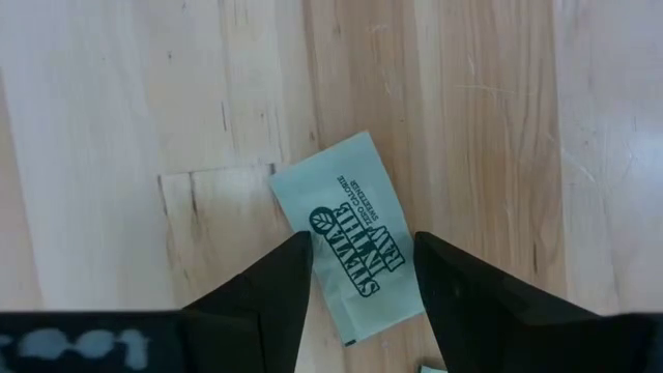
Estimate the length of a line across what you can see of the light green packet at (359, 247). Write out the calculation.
Actual span ≈ 6.0 cm
Opposite edges: (317, 154), (394, 323)
Span in pixels = √((394 − 317)² + (323 − 154)²) = 186 px
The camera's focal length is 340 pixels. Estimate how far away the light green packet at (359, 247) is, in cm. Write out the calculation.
Distance = focal length × actual span / span in pixels = 340 × 6.0 / 186 = 11.0 cm
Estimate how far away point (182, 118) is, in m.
0.102
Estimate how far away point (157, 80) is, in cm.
10.1
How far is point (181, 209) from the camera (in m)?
0.105
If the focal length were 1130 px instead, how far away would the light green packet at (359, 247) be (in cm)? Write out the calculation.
Distance = focal length × actual span / span in pixels = 1130 × 6.0 / 186 = 36.5 cm
